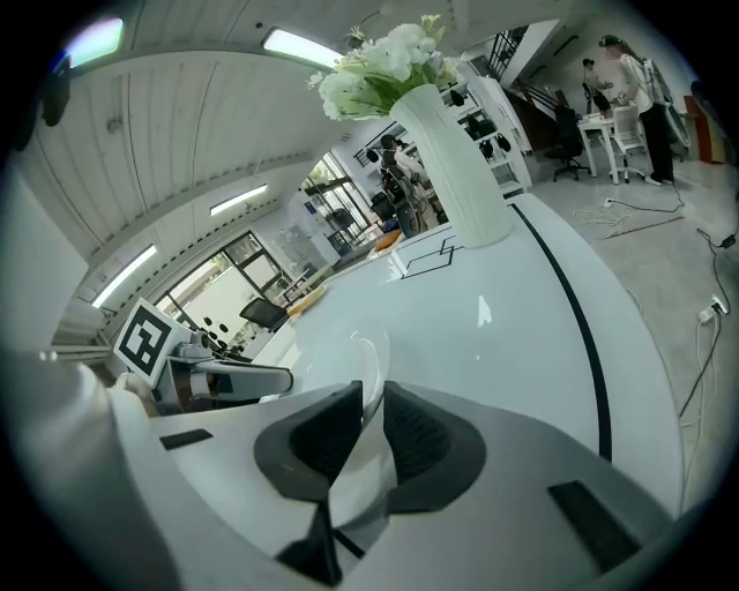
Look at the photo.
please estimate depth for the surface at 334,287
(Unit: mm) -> Close to 571 mm.
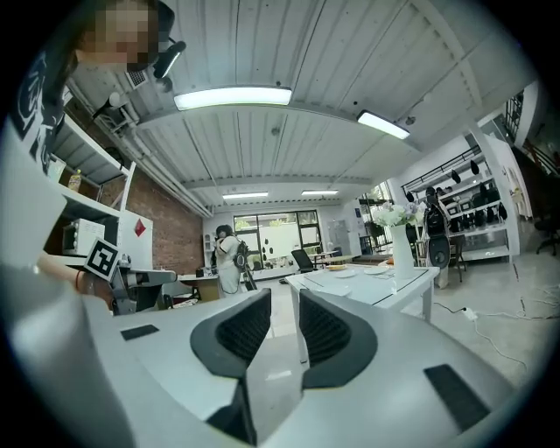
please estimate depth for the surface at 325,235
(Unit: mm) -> Close to 4723 mm.
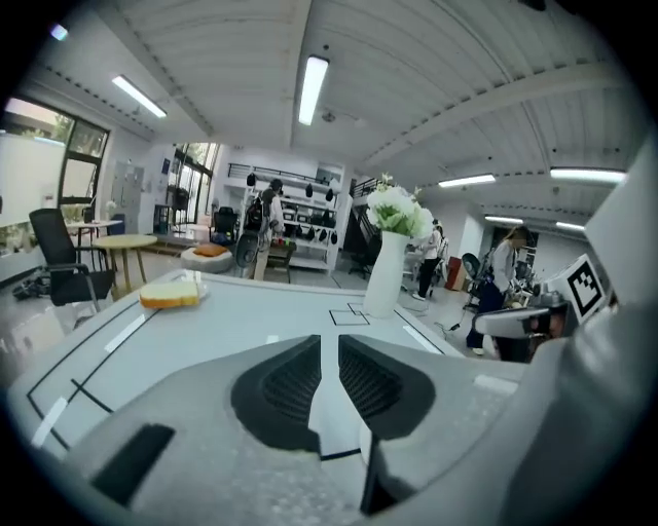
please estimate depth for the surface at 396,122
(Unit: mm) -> Close to 1862 mm.
